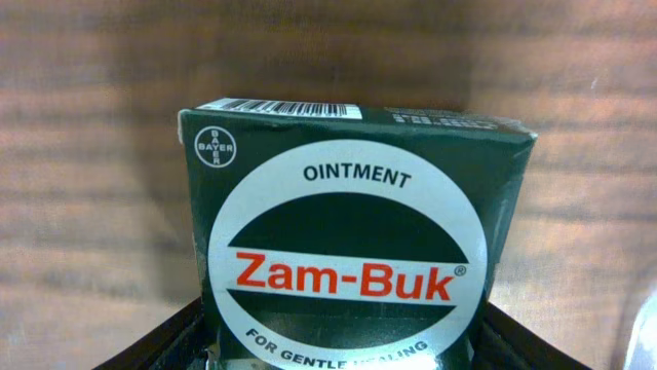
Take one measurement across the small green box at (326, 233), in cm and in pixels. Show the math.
Actual size ≈ 6.0 cm
Edge pixels: (194, 233), (506, 233)
Size in the image = 506 - 194 = 312 px
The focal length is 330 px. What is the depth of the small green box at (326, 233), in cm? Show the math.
Depth = focal length * actual size / size in the image = 330 * 6.0 / 312 = 6.3 cm
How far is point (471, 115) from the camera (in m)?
0.084
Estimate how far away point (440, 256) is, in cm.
6.4
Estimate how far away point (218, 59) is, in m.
0.085
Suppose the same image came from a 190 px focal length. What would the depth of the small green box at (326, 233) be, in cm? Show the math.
Depth = focal length * actual size / size in the image = 190 * 6.0 / 312 = 3.7 cm
